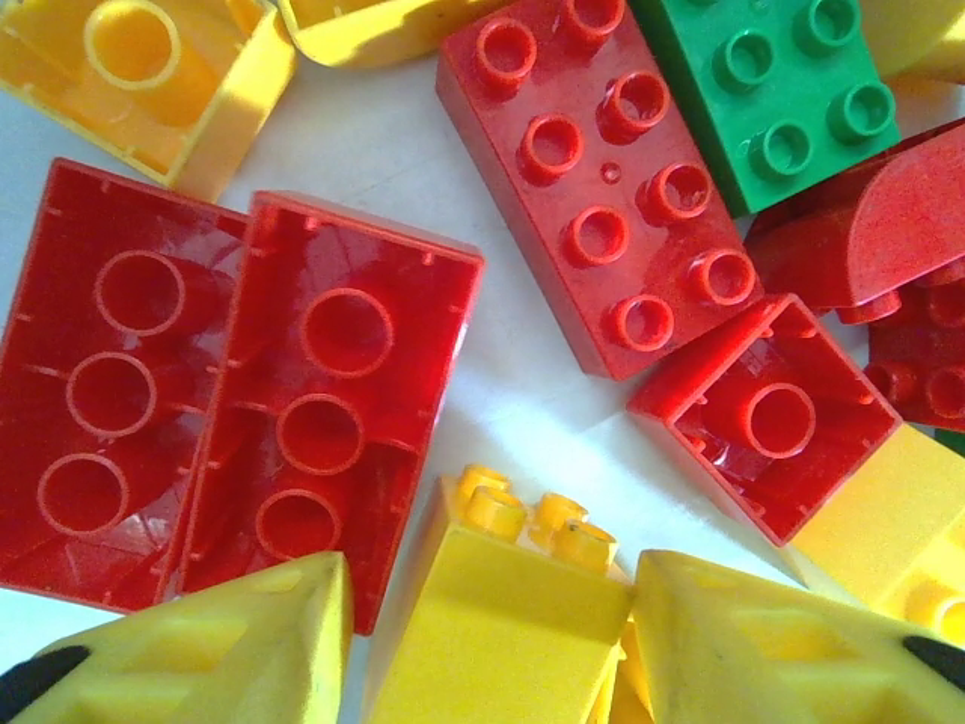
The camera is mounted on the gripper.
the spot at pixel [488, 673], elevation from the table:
1.3 in
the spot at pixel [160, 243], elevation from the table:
0.7 in
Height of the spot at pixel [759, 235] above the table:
0.0 in
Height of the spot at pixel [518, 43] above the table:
0.9 in
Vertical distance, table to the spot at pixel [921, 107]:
0.0 in
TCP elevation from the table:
1.0 in
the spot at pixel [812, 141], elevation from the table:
0.9 in
